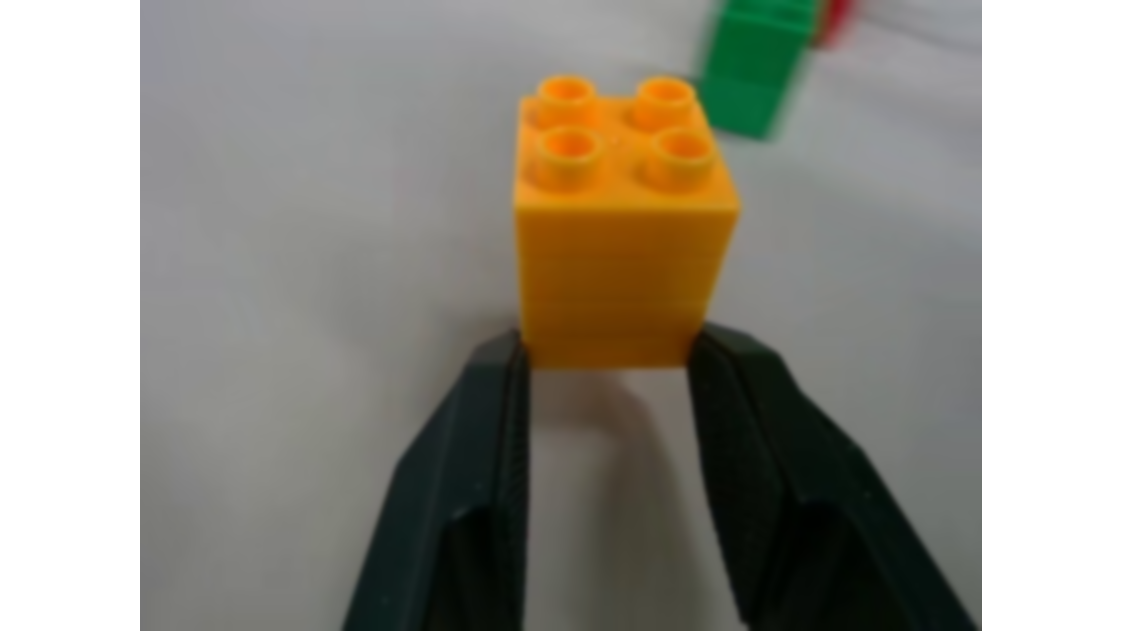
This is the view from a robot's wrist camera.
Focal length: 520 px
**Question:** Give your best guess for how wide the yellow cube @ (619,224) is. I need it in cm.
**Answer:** The estimated width of the yellow cube @ (619,224) is 3.3 centimeters.

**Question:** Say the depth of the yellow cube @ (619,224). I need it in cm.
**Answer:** Along the camera's viewing axis, the yellow cube @ (619,224) is 7.7 centimeters out.

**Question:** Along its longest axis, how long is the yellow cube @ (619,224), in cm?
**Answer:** Along its longest axis, the yellow cube @ (619,224) measures 5.1 centimeters.

